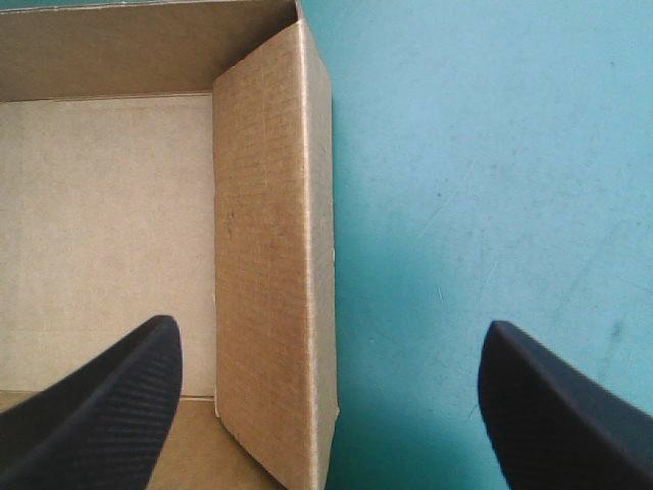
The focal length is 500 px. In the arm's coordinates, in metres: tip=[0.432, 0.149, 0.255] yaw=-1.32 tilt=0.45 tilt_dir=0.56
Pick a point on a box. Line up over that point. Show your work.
Box: pixel (166, 127)
Where the gripper would land: (368, 297)
Offset right in the picture ≈ -0.122 m
Offset up in the picture ≈ 0.098 m
Picture right, in the arm's axes = (cos(yaw), sin(yaw)) = (cos(-1.32), sin(-1.32)) = (0.248, -0.969)
Picture up, in the arm's axes = (-sin(yaw), cos(yaw)) = (0.969, 0.248)
Move = offset right * picture right + offset up * picture up = -0.122 * (0.248, -0.969) + 0.098 * (0.969, 0.248) = (0.065, 0.143) m
New position = tip + move = (0.432, 0.149) + (0.065, 0.143) = (0.497, 0.292) m
Length of the move = sqrt(0.065^2 + 0.143^2) = 0.157 m
Lined up before the move (within 0.02 m)? 0.157 >= 0.02, so no
